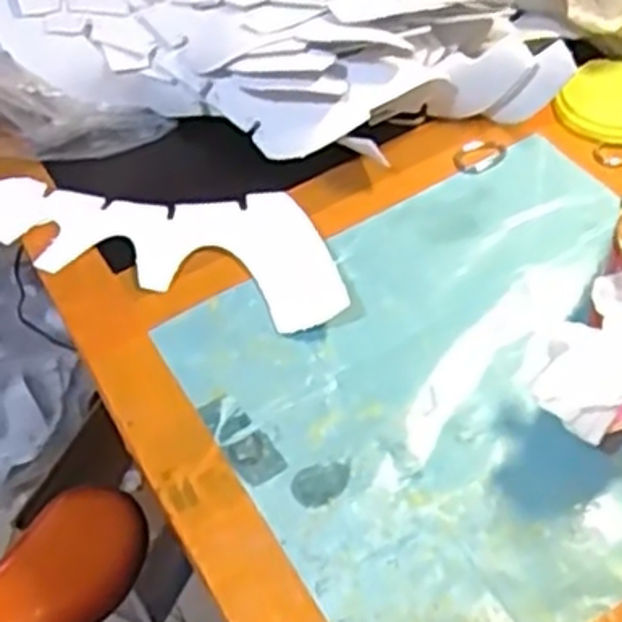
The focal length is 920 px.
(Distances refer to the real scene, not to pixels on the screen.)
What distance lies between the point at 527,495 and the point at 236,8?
0.289 meters

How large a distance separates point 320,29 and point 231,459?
8.77 inches

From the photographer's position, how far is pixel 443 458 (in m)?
0.403

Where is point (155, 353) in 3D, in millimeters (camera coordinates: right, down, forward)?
(-75, 20, 447)

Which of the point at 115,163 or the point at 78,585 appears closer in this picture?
the point at 78,585

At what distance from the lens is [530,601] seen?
0.366 meters

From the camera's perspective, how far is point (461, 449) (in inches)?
15.89

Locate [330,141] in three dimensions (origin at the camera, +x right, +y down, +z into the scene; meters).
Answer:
(0.010, -0.090, 0.488)

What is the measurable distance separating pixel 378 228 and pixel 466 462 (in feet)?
0.462

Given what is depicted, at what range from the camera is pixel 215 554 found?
387mm

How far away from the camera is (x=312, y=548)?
38.1cm

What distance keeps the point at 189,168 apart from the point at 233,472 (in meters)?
0.224

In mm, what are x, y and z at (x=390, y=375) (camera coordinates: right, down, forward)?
(37, 30, 430)

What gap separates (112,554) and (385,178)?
250 millimetres

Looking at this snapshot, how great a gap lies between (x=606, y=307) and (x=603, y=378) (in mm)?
31

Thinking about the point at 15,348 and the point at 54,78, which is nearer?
the point at 54,78

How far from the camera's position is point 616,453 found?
400 millimetres

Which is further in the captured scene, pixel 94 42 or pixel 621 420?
pixel 94 42

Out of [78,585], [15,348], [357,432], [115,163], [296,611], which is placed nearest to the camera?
[296,611]

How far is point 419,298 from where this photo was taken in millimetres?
456

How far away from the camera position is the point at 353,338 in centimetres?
44.6

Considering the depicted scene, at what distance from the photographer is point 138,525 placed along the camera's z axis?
51.3cm

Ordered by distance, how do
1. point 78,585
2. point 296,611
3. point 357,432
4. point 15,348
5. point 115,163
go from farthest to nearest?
1. point 15,348
2. point 115,163
3. point 78,585
4. point 357,432
5. point 296,611
